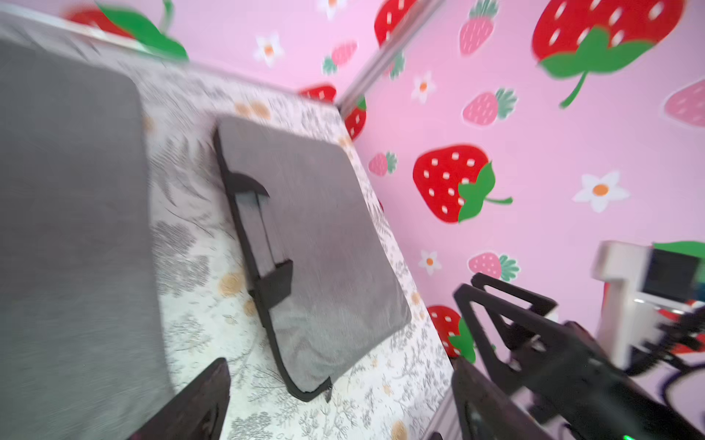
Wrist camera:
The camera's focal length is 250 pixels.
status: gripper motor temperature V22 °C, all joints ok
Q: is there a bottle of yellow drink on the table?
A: no, there isn't
Q: Compared with pixel 161,340, is pixel 604,193 closer to the camera?
A: Nope
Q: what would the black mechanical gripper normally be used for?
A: grabbing and holding things
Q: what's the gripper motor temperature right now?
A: V22 °C
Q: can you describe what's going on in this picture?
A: a flat grey fabric-looking item with black trim lies on a white surface with a floral pattern, next to another grey flat piece on the left. behind them is a pink backdrop covered in strawberries and little white flowers. dark gripper parts show along the bottom, and there's some blurry black and white equipment on the right.
